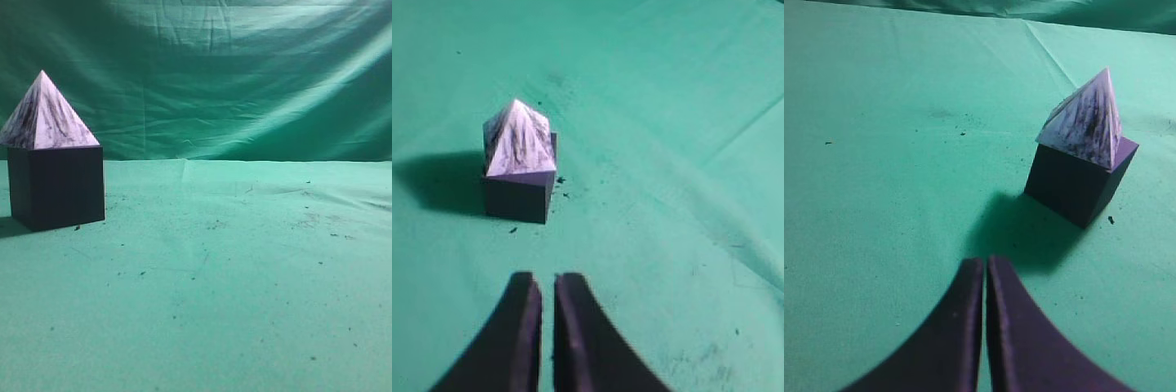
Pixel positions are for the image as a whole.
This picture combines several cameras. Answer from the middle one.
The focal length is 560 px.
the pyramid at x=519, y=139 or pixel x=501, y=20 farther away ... pixel x=501, y=20
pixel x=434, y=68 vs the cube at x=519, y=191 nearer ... cube at x=519, y=191
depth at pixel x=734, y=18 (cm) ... 70.9
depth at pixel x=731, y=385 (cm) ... 44.5
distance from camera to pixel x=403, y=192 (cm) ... 52.5
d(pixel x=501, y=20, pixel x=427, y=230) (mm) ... 319
